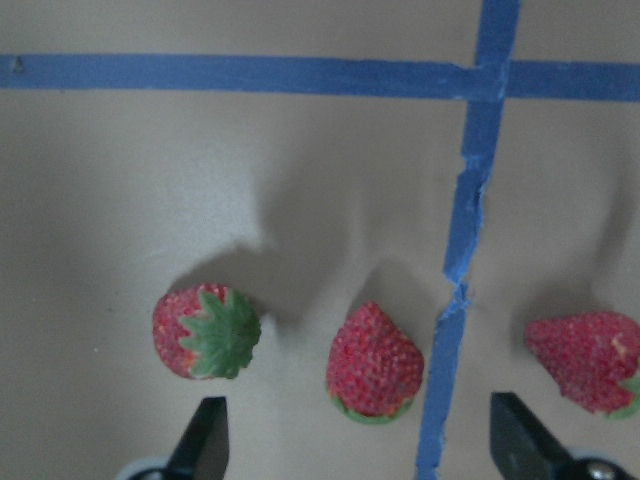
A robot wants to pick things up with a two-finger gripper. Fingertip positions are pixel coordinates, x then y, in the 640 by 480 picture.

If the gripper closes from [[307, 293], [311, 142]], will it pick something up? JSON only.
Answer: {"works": false, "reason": "misses"}

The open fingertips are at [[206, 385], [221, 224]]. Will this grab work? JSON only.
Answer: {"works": true}

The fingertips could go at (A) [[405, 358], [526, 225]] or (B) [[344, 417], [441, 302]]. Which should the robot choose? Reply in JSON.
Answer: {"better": "B", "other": "finger_hits_object"}

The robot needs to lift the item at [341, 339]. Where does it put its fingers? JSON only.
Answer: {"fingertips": [[296, 352], [453, 356]]}

